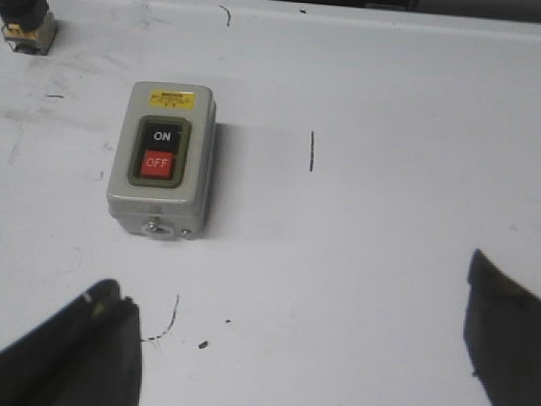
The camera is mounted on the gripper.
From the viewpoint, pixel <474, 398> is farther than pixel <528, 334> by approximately 227 millimetres.
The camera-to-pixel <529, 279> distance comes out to 351 millimetres.
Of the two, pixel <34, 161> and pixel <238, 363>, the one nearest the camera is pixel <238, 363>.
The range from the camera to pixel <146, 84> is 354 millimetres.
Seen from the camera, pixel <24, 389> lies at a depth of 76 millimetres.
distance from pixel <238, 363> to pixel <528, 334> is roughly 252 millimetres
